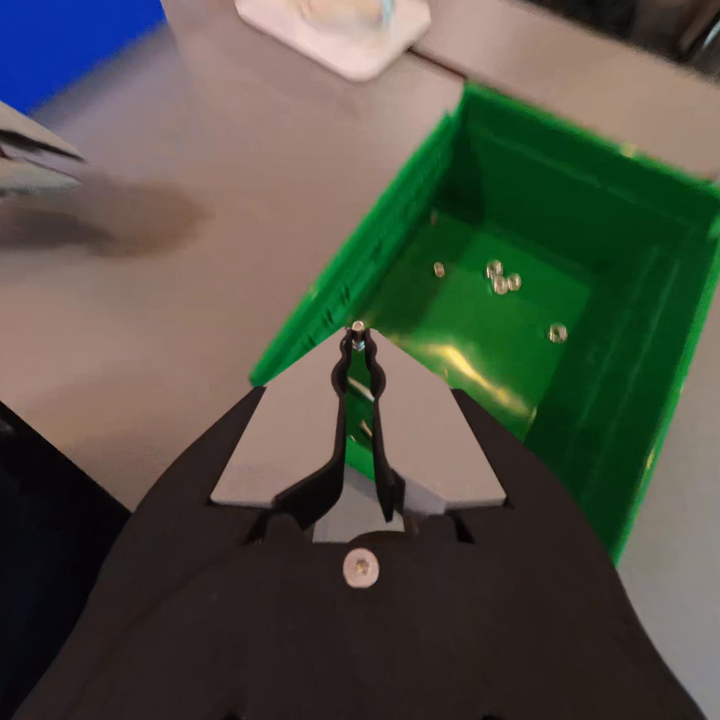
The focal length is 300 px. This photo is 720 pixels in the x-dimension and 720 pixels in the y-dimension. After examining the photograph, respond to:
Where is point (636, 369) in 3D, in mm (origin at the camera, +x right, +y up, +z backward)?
(183, -7, -202)

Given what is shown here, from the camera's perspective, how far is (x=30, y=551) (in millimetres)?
308

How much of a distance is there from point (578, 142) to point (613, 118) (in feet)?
0.750

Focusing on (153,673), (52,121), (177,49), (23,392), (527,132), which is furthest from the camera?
(177,49)

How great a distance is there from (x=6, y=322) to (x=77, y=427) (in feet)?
0.438

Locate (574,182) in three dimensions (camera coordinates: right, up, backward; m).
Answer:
(0.176, 0.146, -0.250)

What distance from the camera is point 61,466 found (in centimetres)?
37.3

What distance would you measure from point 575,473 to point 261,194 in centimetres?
37.8

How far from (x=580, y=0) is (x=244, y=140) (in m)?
2.108

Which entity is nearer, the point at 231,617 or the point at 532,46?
the point at 231,617

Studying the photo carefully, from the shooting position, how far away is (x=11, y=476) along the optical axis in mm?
330

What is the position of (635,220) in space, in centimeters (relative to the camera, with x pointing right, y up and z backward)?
(22.6, 11.5, -25.0)

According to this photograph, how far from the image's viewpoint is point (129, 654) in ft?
0.133

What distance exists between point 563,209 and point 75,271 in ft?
1.539

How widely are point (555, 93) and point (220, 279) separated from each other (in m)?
0.458

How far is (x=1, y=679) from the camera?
26.4 centimetres

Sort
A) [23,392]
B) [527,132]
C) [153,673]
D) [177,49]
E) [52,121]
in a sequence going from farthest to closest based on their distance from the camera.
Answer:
[177,49]
[52,121]
[23,392]
[527,132]
[153,673]

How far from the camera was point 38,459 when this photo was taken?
14.17 inches

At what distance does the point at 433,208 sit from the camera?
1.040ft

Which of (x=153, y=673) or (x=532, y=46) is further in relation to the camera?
(x=532, y=46)

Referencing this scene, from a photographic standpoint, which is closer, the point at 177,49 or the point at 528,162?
the point at 528,162

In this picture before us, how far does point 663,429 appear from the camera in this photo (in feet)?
0.546

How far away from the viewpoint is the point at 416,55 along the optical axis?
15.33 inches
